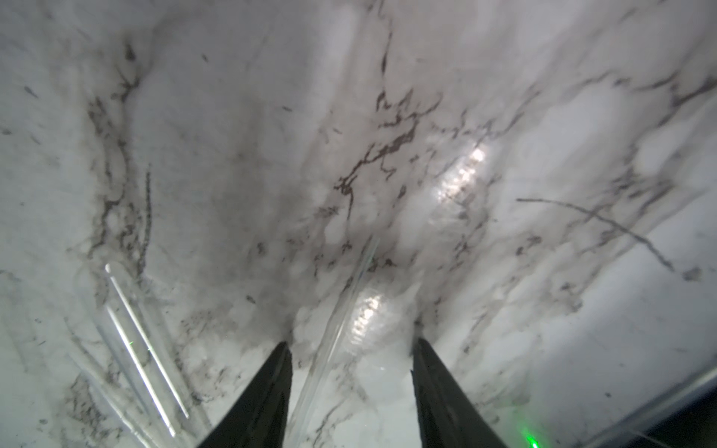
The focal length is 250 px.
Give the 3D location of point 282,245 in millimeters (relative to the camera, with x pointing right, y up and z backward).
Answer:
(-22, -10, -85)

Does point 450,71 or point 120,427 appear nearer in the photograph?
point 450,71

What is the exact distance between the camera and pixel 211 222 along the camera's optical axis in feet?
0.274

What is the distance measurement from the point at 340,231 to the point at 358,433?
10.0cm

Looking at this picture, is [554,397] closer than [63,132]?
No

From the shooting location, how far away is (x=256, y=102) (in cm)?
6.9

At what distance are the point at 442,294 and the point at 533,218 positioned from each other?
3.6 cm

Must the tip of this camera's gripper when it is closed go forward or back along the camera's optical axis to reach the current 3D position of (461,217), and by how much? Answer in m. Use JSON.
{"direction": "back", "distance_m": 0.018}

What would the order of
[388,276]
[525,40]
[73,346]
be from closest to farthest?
[525,40] → [388,276] → [73,346]

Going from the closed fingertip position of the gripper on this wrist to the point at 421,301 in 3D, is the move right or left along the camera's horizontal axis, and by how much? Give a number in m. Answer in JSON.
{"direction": "right", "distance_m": 0.027}

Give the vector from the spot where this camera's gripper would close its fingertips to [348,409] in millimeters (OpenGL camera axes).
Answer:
(1, -31, -18)

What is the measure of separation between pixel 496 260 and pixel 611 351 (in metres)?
0.058

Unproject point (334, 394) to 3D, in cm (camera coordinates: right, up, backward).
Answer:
(-0.6, -7.4, -11.0)

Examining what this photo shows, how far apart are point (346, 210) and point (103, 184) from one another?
0.079 metres

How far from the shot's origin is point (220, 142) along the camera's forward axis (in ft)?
0.241

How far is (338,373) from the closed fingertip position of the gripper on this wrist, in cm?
1.6

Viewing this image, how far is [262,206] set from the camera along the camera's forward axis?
3.15 inches

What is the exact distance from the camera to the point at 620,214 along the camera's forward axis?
73 mm

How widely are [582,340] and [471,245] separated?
0.057 metres

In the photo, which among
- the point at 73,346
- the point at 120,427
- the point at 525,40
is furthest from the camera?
the point at 120,427

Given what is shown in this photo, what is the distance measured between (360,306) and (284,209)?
0.141 feet

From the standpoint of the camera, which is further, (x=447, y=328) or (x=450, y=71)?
(x=447, y=328)

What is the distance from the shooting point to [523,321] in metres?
0.089

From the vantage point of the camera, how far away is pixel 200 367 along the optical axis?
0.110 metres

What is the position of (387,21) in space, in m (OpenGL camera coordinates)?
(0.009, 0.044, -0.060)

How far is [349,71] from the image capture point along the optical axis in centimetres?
6.5

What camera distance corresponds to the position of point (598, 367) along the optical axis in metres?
0.094
